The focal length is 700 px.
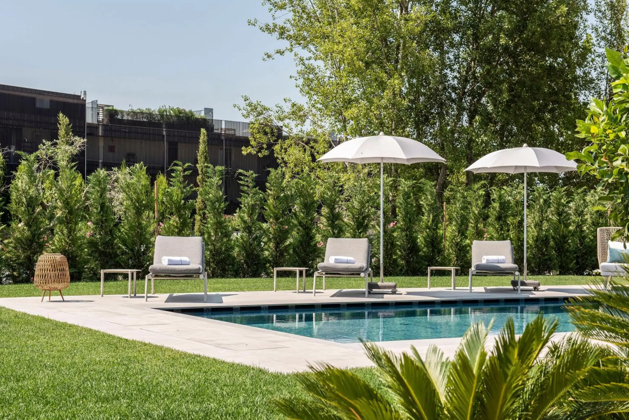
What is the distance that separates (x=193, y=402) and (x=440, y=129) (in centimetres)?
2083

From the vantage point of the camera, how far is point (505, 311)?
12.3 metres

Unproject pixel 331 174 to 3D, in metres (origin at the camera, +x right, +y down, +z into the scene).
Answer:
(0.44, -0.92, 18.11)

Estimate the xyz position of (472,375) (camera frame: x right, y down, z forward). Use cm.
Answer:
(45, 47, 197)

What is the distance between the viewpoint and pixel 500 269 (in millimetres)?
13709

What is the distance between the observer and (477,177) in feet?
87.8

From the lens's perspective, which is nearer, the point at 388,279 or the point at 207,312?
the point at 207,312

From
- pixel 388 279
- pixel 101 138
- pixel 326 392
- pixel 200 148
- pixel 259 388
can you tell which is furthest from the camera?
pixel 101 138

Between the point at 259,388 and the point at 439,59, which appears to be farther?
the point at 439,59

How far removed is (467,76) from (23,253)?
1622 cm

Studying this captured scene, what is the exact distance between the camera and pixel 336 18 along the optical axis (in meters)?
25.7

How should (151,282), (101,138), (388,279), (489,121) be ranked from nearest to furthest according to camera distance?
(151,282), (388,279), (489,121), (101,138)

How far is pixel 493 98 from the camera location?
24076 millimetres

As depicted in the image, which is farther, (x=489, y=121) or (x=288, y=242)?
(x=489, y=121)

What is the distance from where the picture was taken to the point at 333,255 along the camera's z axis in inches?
537

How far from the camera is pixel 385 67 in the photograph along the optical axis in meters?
24.3

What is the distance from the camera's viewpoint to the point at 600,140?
3.65 meters

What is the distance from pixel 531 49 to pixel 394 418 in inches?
947

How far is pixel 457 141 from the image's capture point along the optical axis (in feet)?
79.8

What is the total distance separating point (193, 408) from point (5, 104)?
4375 cm

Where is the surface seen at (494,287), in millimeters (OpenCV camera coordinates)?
(3822, 1637, 14872)

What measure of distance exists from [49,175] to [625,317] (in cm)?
1563

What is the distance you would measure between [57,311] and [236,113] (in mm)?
19293
